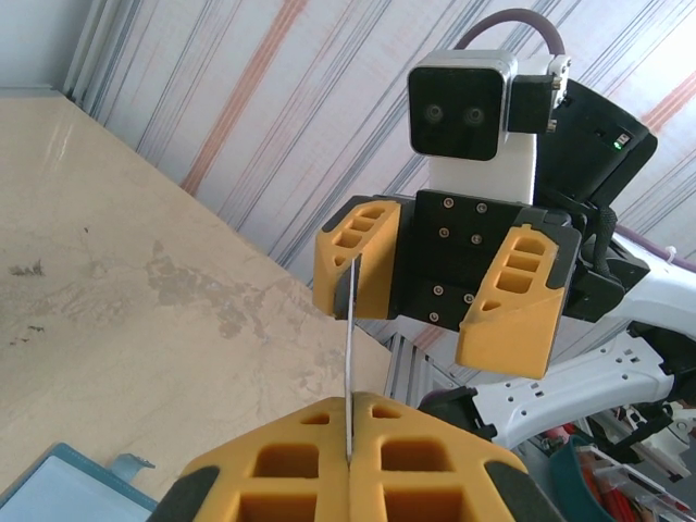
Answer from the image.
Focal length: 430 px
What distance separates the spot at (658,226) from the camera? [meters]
Somewhere near 0.633 m.
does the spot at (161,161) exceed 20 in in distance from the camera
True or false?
True
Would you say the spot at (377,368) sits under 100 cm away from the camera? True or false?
True
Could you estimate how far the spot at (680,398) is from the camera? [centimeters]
It's 42.5 cm away.
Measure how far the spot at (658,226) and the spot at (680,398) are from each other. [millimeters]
Looks like 312 mm.
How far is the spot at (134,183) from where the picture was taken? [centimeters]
The camera is 64.7 cm from the spot at (134,183).
